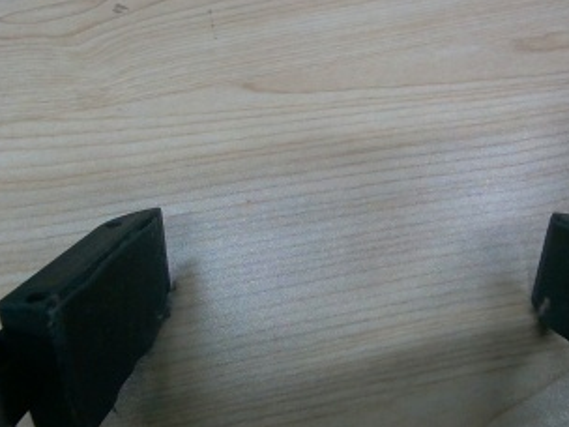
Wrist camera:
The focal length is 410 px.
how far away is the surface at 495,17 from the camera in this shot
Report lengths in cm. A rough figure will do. Roughly 15 centimetres
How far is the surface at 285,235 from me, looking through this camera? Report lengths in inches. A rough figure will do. Roughly 5 inches
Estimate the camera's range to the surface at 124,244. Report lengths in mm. Roughly 83 millimetres
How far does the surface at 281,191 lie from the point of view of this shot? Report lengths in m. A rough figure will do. Roughly 0.13 metres
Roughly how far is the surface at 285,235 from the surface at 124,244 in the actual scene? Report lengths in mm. Roughly 57 millimetres
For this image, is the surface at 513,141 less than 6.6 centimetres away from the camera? No
